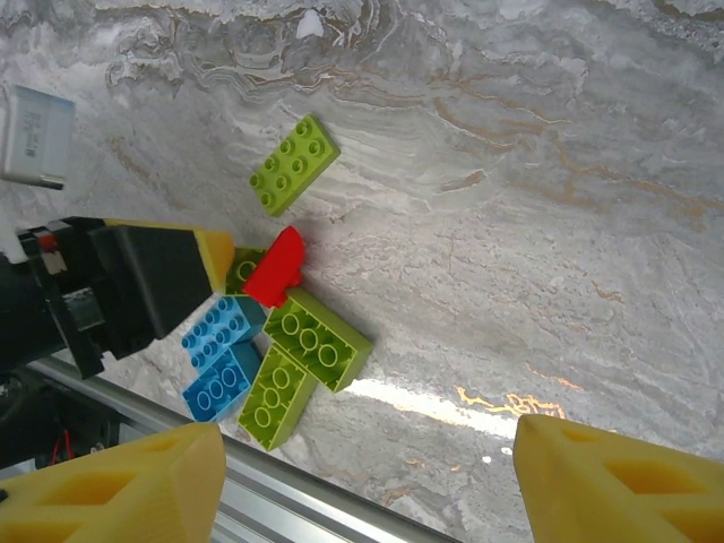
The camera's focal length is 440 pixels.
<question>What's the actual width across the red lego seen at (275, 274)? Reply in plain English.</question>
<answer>The physical width of the red lego seen at (275, 274) comes out to 2.6 centimetres.</answer>
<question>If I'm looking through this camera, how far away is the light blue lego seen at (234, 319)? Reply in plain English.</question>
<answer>Relative to the camera, the light blue lego seen at (234, 319) sits at a depth of 29.1 centimetres.</answer>
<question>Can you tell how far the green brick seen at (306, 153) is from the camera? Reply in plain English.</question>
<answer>The green brick seen at (306, 153) has a depth from the camera of 27.5 centimetres.</answer>
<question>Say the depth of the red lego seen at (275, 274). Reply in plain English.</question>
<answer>The red lego seen at (275, 274) appears at a camera distance of 25.3 centimetres.</answer>
